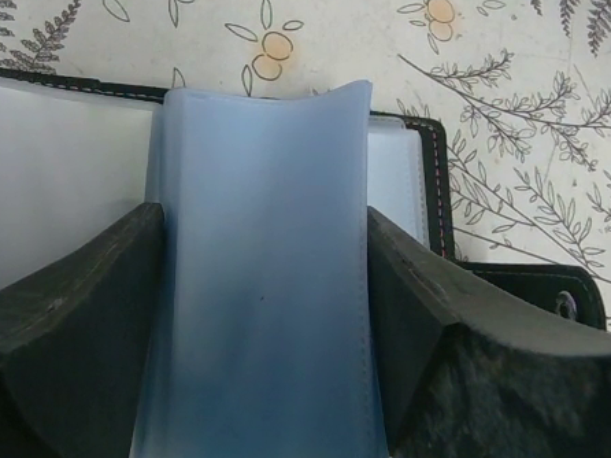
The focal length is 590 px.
Prompt: What's the straight-line gap from fingertip to the black card holder at pixel [21, 184]? Give it in millimeters. No need to be exact. Number only.
Response: 57

